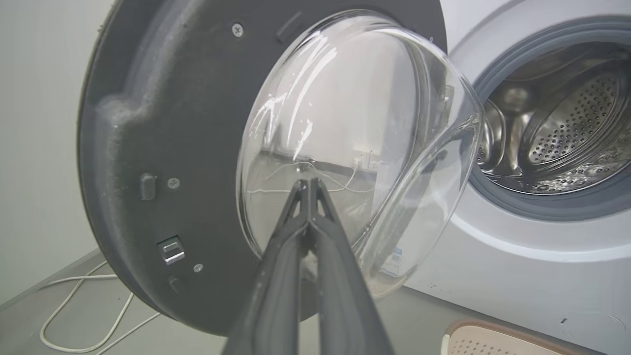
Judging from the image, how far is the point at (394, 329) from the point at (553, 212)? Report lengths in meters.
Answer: 0.426 m
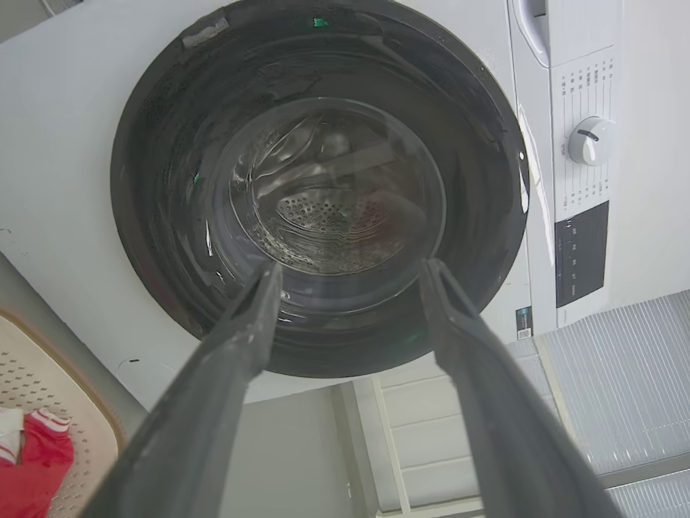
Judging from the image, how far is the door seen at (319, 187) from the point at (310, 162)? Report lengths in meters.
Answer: 0.037 m
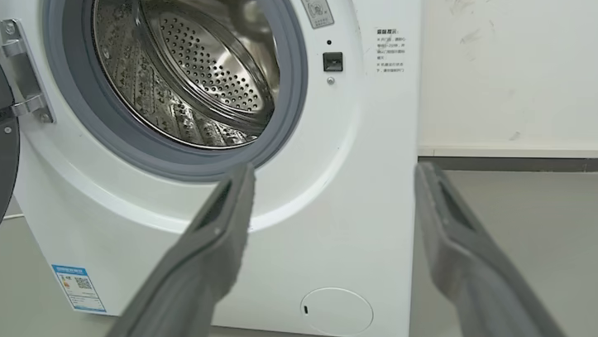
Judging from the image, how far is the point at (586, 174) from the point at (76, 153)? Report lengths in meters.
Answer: 1.167 m
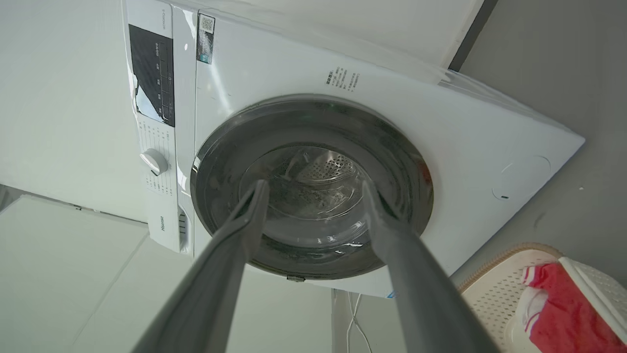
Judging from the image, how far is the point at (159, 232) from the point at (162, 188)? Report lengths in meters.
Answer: 0.171 m
